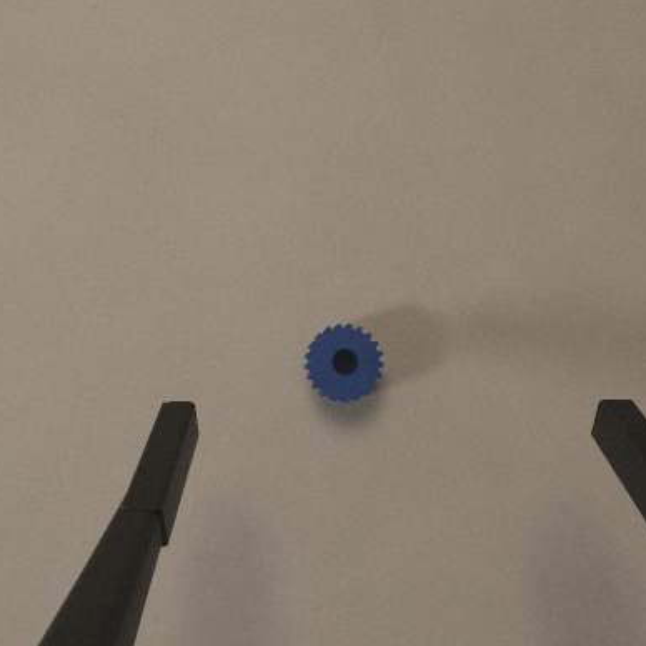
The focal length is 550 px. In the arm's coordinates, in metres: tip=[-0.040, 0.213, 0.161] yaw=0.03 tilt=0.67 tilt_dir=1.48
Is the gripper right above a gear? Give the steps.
Gear: at (362, 363)
Going straight down, the gripper lands at: (359, 409)
Offset right in the picture ≈ -0.001 m
Offset up in the picture ≈ 0.016 m
Picture right, in the arm's axes = (cos(yaw), sin(yaw)) = (cos(0.03), sin(0.03)) = (1.000, 0.030)
Picture up, in the arm's axes = (-sin(yaw), cos(yaw)) = (-0.030, 1.000)
Move = offset right * picture right + offset up * picture up = -0.001 * (1.000, 0.030) + 0.016 * (-0.030, 1.000) = (-0.001, 0.016) m
Goal = tip + move = (-0.040, 0.213) + (-0.001, 0.016) = (-0.041, 0.229) m
Length of the move = sqrt((-0.001)^2 + 0.016^2) = 0.016 m
Lined up (within 0.02 m)? 0.016 < 0.02, so yes
